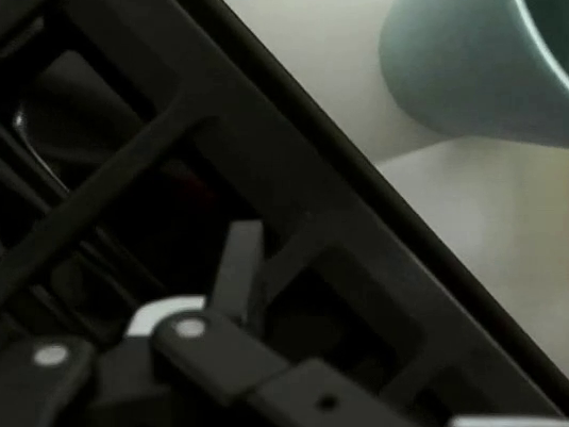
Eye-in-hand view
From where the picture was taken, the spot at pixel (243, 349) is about 11 cm away.
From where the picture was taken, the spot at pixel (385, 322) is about 23 cm away.
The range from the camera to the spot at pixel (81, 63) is 25 cm.
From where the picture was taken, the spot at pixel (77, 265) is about 25 cm away.
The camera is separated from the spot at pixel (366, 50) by 26 cm.
